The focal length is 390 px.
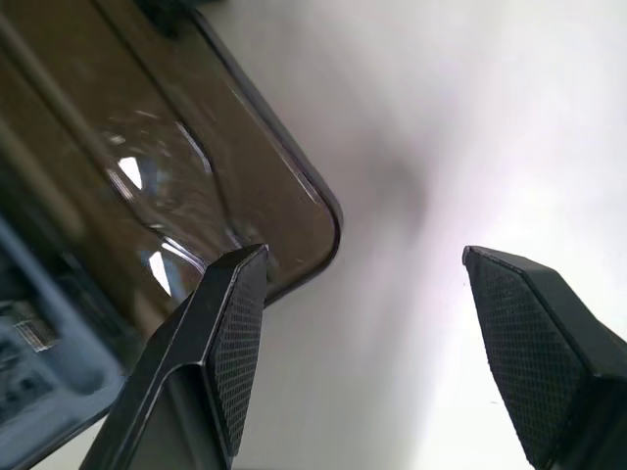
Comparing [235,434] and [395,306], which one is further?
[395,306]

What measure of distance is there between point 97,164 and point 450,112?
11.6 centimetres

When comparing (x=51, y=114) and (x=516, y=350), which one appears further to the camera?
(x=51, y=114)

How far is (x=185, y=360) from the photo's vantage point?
5.8cm

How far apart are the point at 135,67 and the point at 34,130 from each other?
0.126 feet

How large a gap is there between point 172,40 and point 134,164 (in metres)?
0.039

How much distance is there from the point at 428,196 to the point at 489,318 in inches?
2.15

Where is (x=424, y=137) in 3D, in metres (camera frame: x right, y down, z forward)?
(0.039, -0.033, 0.131)

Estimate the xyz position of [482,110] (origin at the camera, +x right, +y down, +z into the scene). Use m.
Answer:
(0.059, -0.042, 0.130)

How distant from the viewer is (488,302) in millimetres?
88

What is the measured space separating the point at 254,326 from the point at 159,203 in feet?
0.195

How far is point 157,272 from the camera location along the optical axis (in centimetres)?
12.3

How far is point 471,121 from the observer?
130 mm

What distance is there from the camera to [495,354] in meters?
0.083

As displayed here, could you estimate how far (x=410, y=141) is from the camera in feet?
0.429

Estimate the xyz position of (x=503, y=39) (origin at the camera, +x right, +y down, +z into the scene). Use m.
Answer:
(0.065, -0.065, 0.128)

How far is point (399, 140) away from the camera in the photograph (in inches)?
5.14

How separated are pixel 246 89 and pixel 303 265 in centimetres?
5.9

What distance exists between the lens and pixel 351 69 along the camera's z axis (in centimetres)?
12.9

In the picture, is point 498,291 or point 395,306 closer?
point 498,291

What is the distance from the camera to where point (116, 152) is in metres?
0.119
